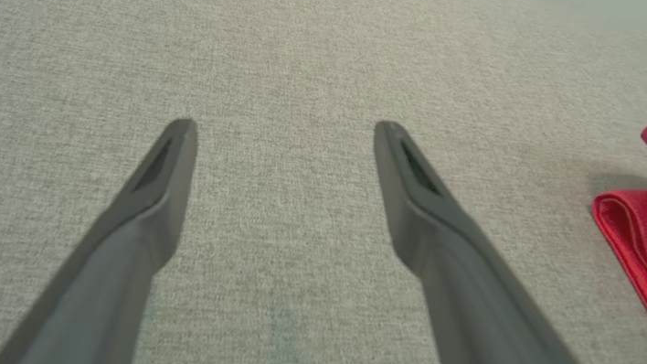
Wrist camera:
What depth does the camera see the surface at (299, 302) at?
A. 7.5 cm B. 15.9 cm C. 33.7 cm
B
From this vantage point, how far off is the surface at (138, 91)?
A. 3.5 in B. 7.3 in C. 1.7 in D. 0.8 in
B
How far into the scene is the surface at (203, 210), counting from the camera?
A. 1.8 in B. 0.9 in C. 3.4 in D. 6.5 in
D
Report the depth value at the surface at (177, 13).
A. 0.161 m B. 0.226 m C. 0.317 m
B
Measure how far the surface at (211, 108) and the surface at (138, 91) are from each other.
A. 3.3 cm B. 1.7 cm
A
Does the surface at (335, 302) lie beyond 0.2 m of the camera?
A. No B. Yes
A
